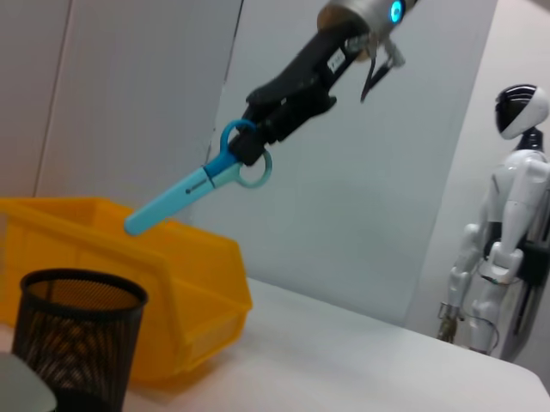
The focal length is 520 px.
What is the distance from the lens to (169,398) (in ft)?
1.464

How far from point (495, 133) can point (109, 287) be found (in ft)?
7.937

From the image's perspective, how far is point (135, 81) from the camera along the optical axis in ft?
2.181

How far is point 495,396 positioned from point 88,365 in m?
0.506

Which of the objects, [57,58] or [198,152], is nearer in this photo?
[57,58]

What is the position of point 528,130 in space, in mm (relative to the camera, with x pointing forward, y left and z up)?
(2017, -988, 295)

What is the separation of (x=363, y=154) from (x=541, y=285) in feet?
4.605

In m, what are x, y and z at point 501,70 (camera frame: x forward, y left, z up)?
(2.484, -1.092, 0.646)

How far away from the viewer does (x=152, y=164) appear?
758 millimetres

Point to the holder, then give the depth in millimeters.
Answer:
[76,342], 325 millimeters

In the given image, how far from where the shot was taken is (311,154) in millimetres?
869

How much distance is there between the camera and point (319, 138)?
86.4 cm

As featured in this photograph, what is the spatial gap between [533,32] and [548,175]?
97.7 cm

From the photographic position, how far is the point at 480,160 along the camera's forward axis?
2480mm

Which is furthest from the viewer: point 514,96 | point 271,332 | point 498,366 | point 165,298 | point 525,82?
point 525,82

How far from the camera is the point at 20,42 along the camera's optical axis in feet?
1.587

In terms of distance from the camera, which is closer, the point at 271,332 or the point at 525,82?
the point at 271,332

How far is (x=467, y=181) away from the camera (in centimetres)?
249.0
